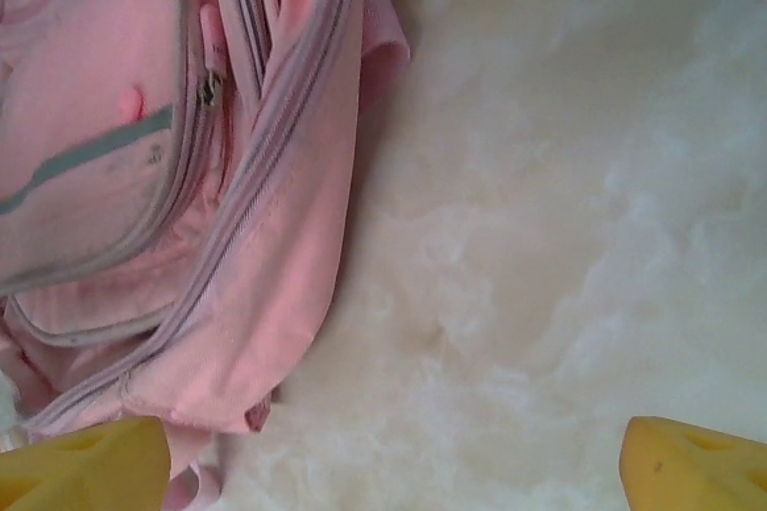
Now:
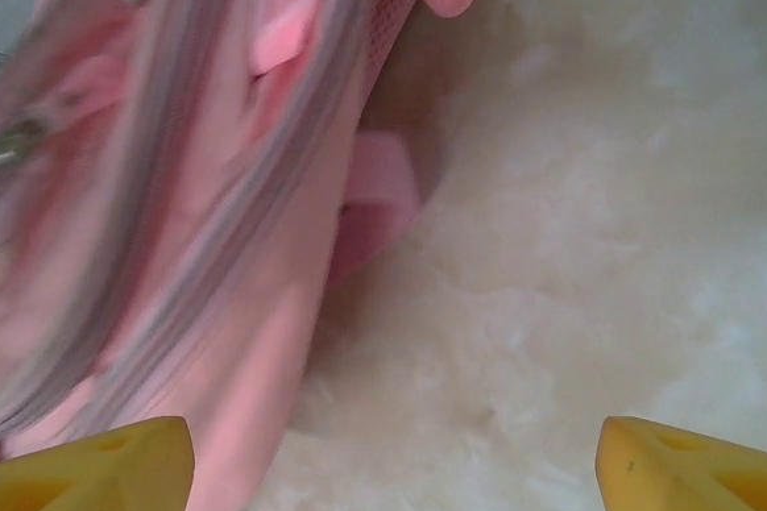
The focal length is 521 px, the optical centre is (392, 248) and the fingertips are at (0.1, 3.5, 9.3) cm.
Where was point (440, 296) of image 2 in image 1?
[382, 230]
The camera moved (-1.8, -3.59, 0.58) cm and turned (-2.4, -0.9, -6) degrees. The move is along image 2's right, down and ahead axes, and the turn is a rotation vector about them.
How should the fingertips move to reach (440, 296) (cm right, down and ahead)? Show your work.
In image 1: (382, 230)
Lens distortion: small
Corrected for the turn = (382, 230) rotated by (2.4, 0.9, 6) degrees = (393, 208)
Parallax in y = 208 - 296 = -88 px
Pixels from centre = 208 - 248 = -40 px
Depth = (focal length * move down - pixels from centre * move ahead) / parallax = (521 * (-3.59) - (-40) * 0.58) / (-88) = (-1870.39 - (-23.2)) / (-88) = -1847.19 / (-88) = 21.0 cm
Right of the camera = (x - centre x) * depth / focal length = (440 - 392) * 21.0 / 521 = 1.9 cm
Down from the camera = (y - centre y) * depth / focal length = (296 - 248) * 21.0 / 521 = 1.9 cm
From the fingertips = (right, down, depth) - fingertips = (1.9, 1.9, 21.0) - (0.1, 3.5, 9.3) = (1.8, -1.6, 11.7) cm
If I closed now, would that point be between the fingertips? no
